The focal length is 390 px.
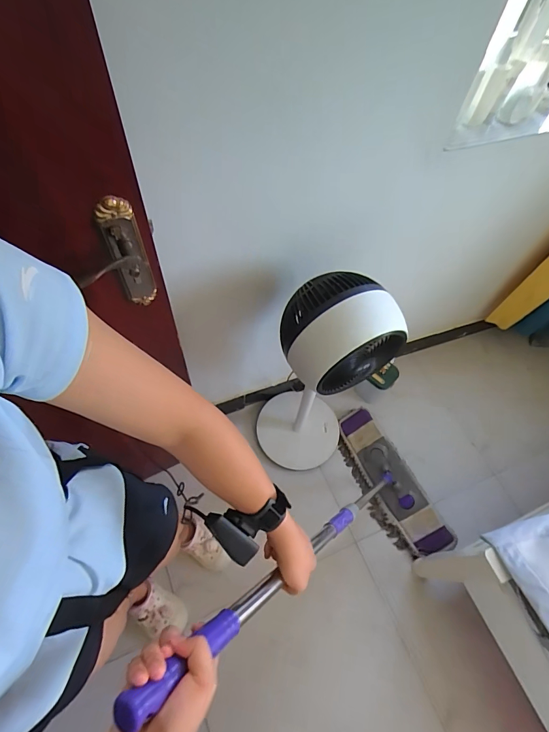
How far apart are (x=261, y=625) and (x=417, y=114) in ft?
4.67

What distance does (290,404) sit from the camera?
4.905 feet

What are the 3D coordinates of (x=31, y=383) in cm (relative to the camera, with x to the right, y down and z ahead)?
(-16.5, 1.2, 26.4)

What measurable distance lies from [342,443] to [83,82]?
4.296ft

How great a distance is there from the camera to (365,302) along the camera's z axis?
0.75 metres

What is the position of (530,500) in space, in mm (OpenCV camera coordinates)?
(874, 459, 1325)

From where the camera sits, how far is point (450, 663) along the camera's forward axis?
1.15 meters

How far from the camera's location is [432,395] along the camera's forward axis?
1.52m

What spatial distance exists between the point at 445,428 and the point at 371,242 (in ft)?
2.52

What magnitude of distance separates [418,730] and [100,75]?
61.54 inches

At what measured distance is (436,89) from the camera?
62.9cm

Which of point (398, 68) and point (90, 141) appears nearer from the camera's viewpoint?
point (90, 141)

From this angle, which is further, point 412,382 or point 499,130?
point 412,382

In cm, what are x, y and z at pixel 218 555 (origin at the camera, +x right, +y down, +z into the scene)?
(-17.4, 59.1, 120.7)

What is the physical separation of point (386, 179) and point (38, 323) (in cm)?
94.9

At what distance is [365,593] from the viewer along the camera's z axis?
4.045 feet

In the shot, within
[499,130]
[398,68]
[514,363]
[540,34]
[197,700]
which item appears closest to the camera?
[197,700]

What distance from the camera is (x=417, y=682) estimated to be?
3.714ft

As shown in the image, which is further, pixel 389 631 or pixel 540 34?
pixel 389 631

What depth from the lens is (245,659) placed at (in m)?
1.19

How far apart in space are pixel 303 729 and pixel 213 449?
114.8cm

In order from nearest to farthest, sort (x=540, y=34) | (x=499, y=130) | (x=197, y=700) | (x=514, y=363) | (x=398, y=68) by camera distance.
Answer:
(x=197, y=700) → (x=398, y=68) → (x=499, y=130) → (x=540, y=34) → (x=514, y=363)

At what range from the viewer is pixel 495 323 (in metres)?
1.61
